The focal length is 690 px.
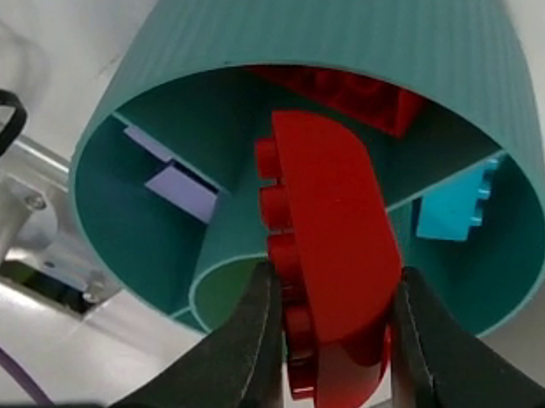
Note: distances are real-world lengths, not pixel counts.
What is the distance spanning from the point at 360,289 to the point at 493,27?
118 mm

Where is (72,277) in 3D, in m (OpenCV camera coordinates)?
(-0.103, 0.038, 0.375)

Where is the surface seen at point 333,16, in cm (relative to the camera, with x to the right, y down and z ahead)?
(1.6, -4.7, 17.2)

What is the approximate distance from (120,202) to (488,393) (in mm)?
190

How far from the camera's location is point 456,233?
247mm

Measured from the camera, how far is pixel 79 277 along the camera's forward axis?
37.4 centimetres

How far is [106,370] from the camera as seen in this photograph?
0.518 meters

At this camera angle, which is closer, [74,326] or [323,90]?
[323,90]

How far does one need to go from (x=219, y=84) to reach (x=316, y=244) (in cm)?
10.9

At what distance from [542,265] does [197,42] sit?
120mm

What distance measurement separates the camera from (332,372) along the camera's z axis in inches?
4.87

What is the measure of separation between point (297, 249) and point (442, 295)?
0.422 ft

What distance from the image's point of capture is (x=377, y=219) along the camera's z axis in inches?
5.35

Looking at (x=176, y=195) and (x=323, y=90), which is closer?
(x=323, y=90)

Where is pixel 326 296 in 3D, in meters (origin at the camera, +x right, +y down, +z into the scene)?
(0.010, 0.017, 0.124)

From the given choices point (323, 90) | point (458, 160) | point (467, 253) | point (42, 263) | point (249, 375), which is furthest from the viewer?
point (42, 263)

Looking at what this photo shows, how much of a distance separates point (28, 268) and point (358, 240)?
0.285 m

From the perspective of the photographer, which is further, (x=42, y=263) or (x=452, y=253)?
(x=42, y=263)

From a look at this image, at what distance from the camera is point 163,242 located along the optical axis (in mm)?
269

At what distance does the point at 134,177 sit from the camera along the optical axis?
0.843 ft

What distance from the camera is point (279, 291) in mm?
124

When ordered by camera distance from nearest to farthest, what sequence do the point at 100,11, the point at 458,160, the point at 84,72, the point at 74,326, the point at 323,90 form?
the point at 458,160
the point at 323,90
the point at 100,11
the point at 84,72
the point at 74,326

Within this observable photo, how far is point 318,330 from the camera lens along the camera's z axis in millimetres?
119
